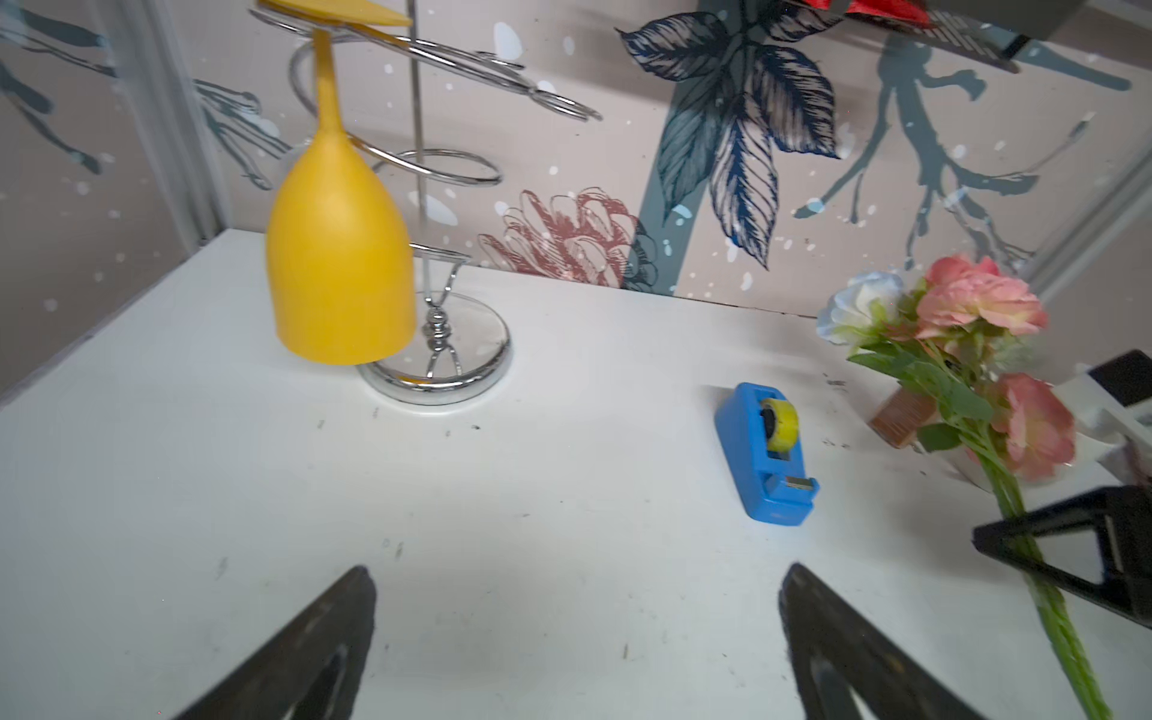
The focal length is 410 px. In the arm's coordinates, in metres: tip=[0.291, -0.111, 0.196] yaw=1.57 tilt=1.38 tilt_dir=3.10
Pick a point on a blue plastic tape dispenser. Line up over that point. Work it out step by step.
Blue plastic tape dispenser: pixel (758, 423)
Going straight down, the gripper lands: below the picture
Offset right in the picture ≈ 0.204 m
Offset up in the picture ≈ 0.211 m
Picture right, in the arm's axes = (cos(yaw), sin(yaw)) = (cos(1.57), sin(1.57)) = (0.001, 1.000)
Picture up, in the arm's axes = (-sin(yaw), cos(yaw)) = (-1.000, 0.001)
Move = offset right × picture right + offset up × picture up = 0.204 × (0.001, 1.000) + 0.211 × (-1.000, 0.001) = (-0.211, 0.204) m
Goal = tip + move = (0.291, -0.111) + (-0.211, 0.204) = (0.080, 0.093) m
Distance to move = √((-0.211)² + 0.204²) = 0.293 m
Lined up before the move (within 0.02 m)? 0.293 ≥ 0.02, so no
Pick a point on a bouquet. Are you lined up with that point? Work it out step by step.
Bouquet: pixel (930, 336)
Going straight down, the gripper lands: below the picture
Offset right in the picture ≈ 0.294 m
Offset up in the picture ≈ 0.215 m
Picture right, in the arm's axes = (cos(yaw), sin(yaw)) = (cos(1.57), sin(1.57)) = (0.001, 1.000)
Picture up, in the arm's axes = (-sin(yaw), cos(yaw)) = (-1.000, 0.001)
Move = offset right × picture right + offset up × picture up = 0.294 × (0.001, 1.000) + 0.215 × (-1.000, 0.001) = (-0.215, 0.294) m
Goal = tip + move = (0.291, -0.111) + (-0.215, 0.294) = (0.076, 0.183) m
Distance to move = √((-0.215)² + 0.294²) = 0.364 m
Lined up (within 0.02 m)? 0.364 ≥ 0.02, so no
